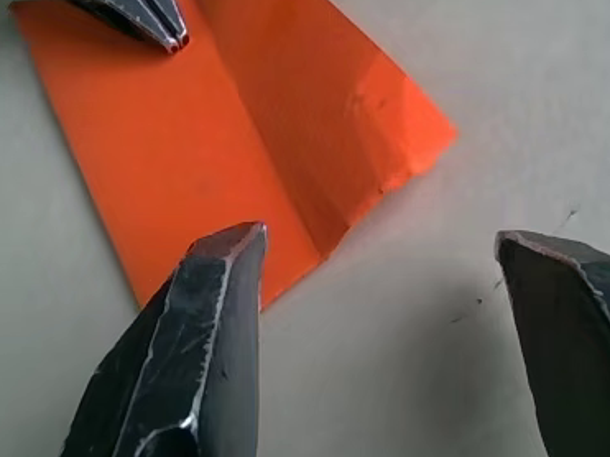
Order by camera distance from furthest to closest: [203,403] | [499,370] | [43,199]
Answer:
[43,199] → [499,370] → [203,403]

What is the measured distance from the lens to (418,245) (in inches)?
4.70

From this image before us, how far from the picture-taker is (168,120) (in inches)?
6.26

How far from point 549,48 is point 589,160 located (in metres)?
0.027

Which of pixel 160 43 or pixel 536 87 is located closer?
pixel 536 87

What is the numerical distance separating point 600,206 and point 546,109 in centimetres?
2.2

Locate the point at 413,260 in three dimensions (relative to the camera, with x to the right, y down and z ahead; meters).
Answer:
(0.020, 0.006, 0.119)

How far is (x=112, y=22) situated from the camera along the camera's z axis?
0.566 ft

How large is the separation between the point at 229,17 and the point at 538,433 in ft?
0.401

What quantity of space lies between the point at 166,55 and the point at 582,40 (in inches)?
4.09

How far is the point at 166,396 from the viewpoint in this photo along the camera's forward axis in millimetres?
64

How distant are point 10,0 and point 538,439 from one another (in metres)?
0.205

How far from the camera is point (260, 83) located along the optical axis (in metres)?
0.152

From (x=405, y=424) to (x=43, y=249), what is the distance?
0.097m

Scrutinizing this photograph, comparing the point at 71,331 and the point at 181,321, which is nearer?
the point at 181,321

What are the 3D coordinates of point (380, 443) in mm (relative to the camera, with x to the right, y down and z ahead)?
(12, 34, 106)

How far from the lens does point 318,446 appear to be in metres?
0.109

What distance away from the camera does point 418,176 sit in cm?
12.4

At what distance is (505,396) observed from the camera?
0.103 m

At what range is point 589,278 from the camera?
0.072 meters

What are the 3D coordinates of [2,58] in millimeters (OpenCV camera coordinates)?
(-94, -53, 200)

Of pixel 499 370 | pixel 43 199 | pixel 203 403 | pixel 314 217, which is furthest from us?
pixel 43 199

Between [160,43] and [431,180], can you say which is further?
[160,43]
